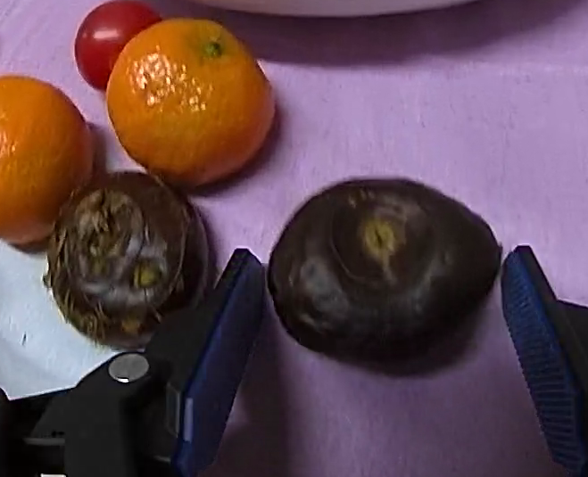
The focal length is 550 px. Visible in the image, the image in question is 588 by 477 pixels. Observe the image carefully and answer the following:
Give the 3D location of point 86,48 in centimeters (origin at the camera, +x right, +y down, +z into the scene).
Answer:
(-6.2, -5.2, 14.6)

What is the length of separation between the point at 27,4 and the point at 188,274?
15.2 centimetres

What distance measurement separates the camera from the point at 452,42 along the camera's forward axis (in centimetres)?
15.3

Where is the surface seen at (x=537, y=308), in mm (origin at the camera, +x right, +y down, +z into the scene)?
(43, 14, 92)

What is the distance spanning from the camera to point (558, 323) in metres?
0.087

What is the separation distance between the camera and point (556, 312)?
89 millimetres

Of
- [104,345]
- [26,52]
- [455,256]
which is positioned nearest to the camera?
[455,256]

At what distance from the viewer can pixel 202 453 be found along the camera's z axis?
0.081m

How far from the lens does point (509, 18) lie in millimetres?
153

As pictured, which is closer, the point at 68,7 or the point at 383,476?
the point at 383,476

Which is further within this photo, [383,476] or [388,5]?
[388,5]

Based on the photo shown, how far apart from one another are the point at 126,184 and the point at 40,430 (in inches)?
2.51

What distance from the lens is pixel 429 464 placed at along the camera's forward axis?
107 millimetres

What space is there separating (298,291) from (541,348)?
47mm

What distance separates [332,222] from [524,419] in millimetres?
59

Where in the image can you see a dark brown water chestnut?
[384, 267]

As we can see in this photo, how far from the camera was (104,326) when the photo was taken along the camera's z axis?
11.7 centimetres

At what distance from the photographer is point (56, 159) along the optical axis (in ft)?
0.421
